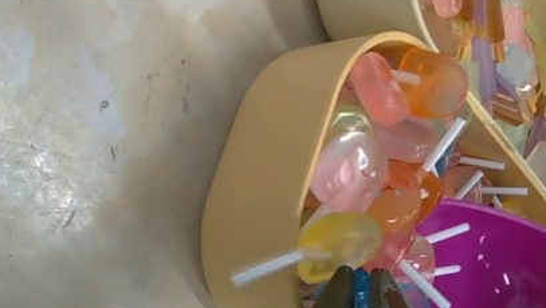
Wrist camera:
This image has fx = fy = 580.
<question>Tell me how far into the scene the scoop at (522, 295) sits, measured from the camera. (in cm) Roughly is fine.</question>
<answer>23</answer>
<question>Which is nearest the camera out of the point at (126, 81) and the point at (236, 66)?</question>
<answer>point at (126, 81)</answer>
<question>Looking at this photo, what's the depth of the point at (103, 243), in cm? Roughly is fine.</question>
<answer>15</answer>
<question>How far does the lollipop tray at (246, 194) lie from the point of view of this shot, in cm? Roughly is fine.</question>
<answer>15</answer>
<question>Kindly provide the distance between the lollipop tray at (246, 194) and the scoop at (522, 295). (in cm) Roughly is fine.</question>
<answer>14</answer>
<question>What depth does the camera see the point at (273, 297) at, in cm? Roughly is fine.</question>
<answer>15</answer>
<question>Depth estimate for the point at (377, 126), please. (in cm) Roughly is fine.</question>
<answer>16</answer>
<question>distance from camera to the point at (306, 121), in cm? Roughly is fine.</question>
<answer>15</answer>
